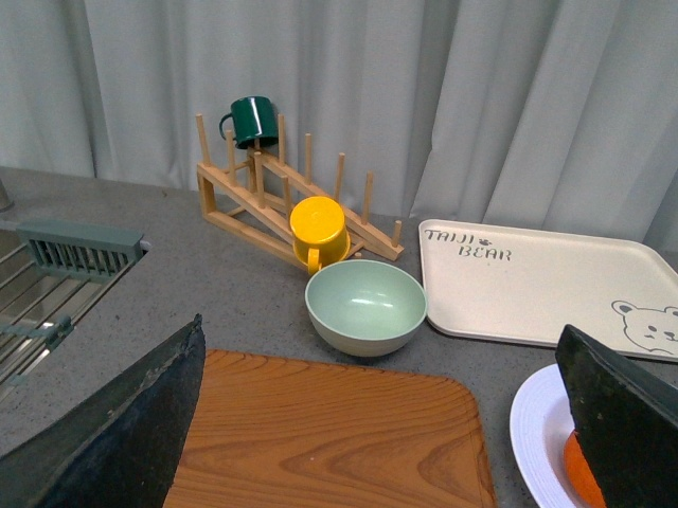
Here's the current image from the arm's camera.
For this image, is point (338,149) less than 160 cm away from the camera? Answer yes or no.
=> yes
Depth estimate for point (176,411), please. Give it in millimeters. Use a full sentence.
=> Point (176,411) sits 84 mm from the camera.
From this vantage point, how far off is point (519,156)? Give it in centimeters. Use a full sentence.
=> Seen from the camera, point (519,156) lies at a depth of 65.6 cm.
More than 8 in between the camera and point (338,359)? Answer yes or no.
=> yes
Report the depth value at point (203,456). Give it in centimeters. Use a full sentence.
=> The distance from the camera to point (203,456) is 35.6 cm.
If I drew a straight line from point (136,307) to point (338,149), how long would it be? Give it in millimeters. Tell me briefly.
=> Straight-line distance, point (136,307) to point (338,149): 397 mm.
